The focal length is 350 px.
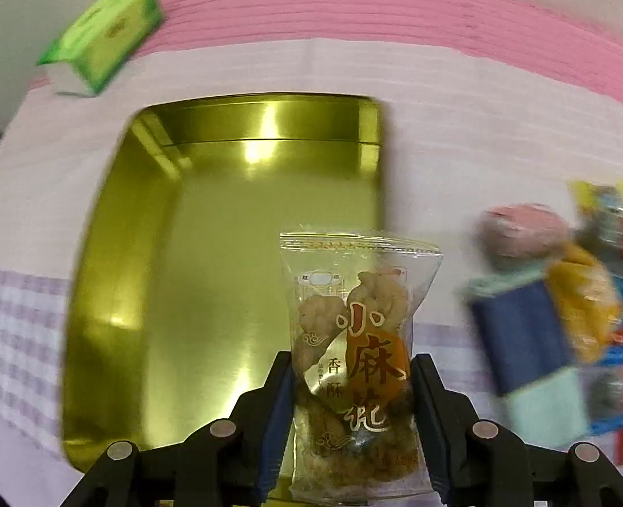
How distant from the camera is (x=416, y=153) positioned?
230 millimetres

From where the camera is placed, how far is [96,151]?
0.883 ft

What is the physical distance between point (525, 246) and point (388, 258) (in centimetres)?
11.5

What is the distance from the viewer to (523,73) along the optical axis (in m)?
0.252

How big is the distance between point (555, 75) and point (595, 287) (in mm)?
232

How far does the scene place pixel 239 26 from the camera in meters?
0.306

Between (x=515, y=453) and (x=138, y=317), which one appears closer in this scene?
(x=515, y=453)

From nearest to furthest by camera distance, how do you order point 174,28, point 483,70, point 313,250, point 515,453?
point 515,453 → point 313,250 → point 483,70 → point 174,28

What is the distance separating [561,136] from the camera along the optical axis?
0.226m

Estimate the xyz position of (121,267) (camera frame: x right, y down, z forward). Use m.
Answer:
(-0.126, 0.008, 0.209)

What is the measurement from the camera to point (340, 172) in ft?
0.756

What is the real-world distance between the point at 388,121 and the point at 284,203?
9.9 centimetres

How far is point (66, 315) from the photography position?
216mm

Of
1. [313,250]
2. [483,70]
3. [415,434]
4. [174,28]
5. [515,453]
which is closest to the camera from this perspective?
[515,453]

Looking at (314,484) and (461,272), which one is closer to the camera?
(314,484)

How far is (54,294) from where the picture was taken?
8.80 inches

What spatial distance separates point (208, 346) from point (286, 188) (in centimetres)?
11.2

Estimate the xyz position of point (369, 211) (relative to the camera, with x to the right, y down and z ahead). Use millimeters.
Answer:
(36, -26, 219)

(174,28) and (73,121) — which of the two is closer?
(73,121)

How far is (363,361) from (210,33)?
0.358m

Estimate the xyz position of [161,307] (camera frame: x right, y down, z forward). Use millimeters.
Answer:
(-98, 34, 212)

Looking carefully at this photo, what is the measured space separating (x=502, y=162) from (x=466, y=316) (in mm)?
119

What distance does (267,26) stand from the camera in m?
0.300
